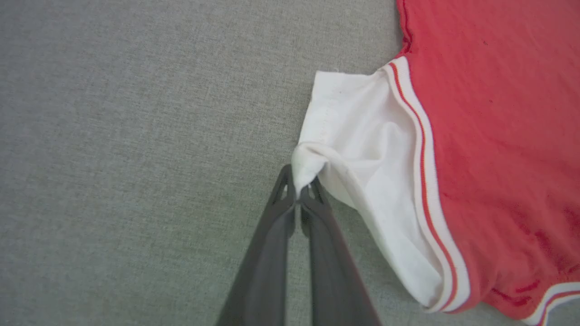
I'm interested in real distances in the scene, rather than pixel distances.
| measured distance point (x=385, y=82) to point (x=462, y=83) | 7.4cm |
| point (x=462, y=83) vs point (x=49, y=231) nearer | point (x=49, y=231) |
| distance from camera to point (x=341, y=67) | 15.5cm |
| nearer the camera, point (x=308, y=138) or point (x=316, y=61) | point (x=308, y=138) |
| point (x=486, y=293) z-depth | 11.7cm |
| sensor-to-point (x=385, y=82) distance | 14.1cm |
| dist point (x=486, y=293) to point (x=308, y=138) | 13.4cm |
